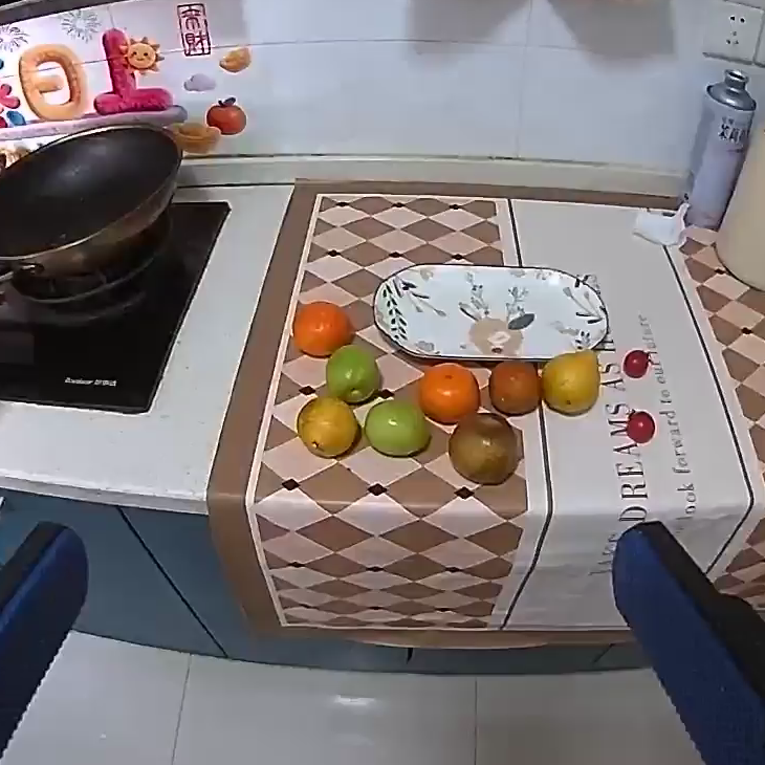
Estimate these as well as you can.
Suppose this photo were printed on window glass so it reads correctly from indoors. Seen from outdoors, is the black wok near (64, 209) to the right or left of the brown fruit near (483, 445)?

Right.

If a robot told to pick up whichever of the brown fruit near (483, 445) or the stove near (75, 341) is on the right grabbed the wrong one, which did it grab?

The stove.

To tow the stove near (75, 341) over to the yellow fruit near (570, 378), which way should the robot drag it, left or right?

Right.

Ranked by vertical place in the image, with rank 1 nearest the top edge, which of the brown fruit near (483, 445) or the black wok near (64, 209) has the lower-numbered rank?

The black wok.

If the camera had to face the black wok near (64, 209) squarely, which way would it rotate, right or left?

Left.

